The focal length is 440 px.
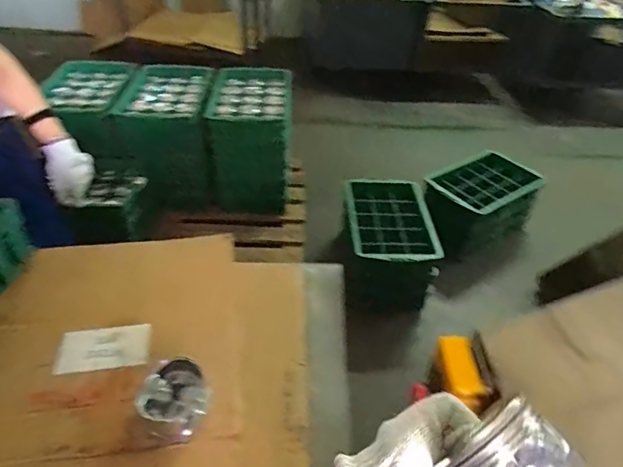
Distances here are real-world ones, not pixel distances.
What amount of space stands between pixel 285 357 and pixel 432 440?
0.345 metres

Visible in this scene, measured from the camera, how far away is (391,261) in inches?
65.74

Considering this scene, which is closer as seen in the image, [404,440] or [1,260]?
[404,440]

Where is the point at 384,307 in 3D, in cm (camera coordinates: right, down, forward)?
(28.1, 28.4, 171.8)

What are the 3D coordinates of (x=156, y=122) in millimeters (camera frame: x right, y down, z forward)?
(-622, -446, 1771)

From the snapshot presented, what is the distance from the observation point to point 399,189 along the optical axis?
1.984 m

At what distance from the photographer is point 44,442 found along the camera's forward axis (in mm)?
537

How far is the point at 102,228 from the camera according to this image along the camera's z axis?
1.620 metres

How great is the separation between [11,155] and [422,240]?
4.590 feet

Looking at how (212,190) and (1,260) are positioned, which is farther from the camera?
(212,190)

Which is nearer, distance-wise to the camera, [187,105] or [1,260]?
[1,260]

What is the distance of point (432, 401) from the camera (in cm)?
32.6

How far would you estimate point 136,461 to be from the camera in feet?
1.725

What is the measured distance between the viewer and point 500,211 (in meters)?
1.947

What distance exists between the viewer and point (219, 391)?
0.578 metres

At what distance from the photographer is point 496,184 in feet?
6.599

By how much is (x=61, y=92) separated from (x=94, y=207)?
0.554 m

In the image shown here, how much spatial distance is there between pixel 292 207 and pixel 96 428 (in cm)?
150.7

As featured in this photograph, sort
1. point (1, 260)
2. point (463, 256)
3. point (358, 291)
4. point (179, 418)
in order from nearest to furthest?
point (179, 418), point (1, 260), point (358, 291), point (463, 256)

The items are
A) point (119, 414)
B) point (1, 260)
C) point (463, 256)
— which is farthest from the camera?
point (463, 256)

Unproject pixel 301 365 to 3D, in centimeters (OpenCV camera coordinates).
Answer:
(-1.4, 18.8, 63.2)

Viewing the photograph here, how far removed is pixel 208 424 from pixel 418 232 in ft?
4.553

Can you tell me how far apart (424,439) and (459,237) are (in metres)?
1.786
